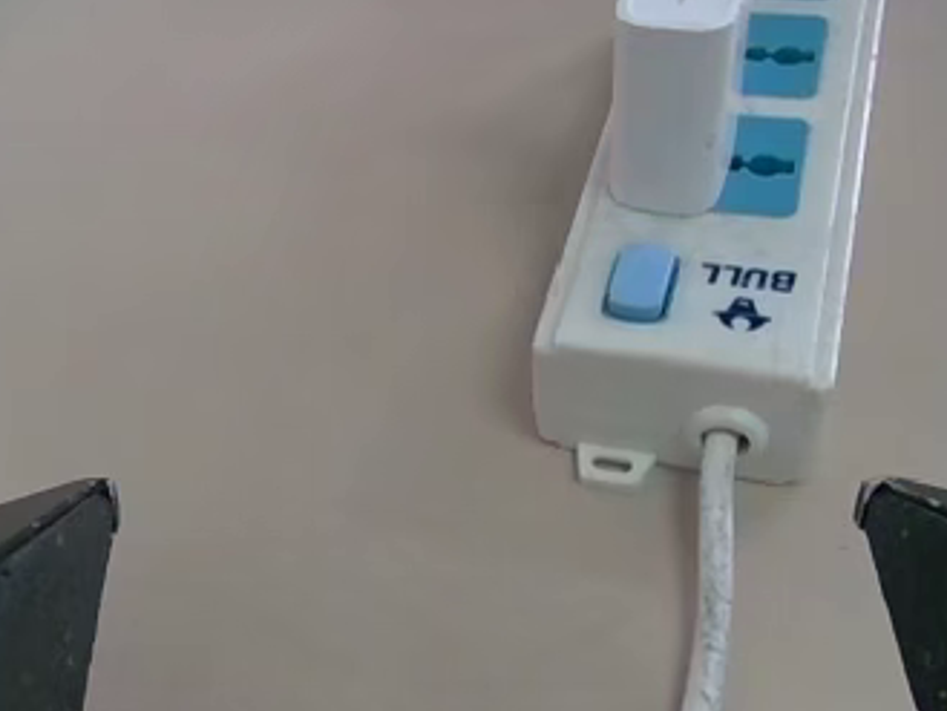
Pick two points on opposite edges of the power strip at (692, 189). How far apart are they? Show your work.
Actual size ≈ 5.5 cm
Edge pixels: (590, 176), (855, 211)
Size in the image = √((855 − 590)² + (211 − 176)²) = 267 px
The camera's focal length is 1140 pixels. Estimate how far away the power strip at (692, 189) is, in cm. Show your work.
Depth = focal length × actual size / size in the image = 1140 × 5.5 / 267 = 23.5 cm
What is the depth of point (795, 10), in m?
0.27
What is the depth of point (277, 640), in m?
0.23
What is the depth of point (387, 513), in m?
0.25
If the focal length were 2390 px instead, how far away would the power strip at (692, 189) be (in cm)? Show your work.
Depth = focal length × actual size / size in the image = 2390 × 5.5 / 267 = 49.2 cm
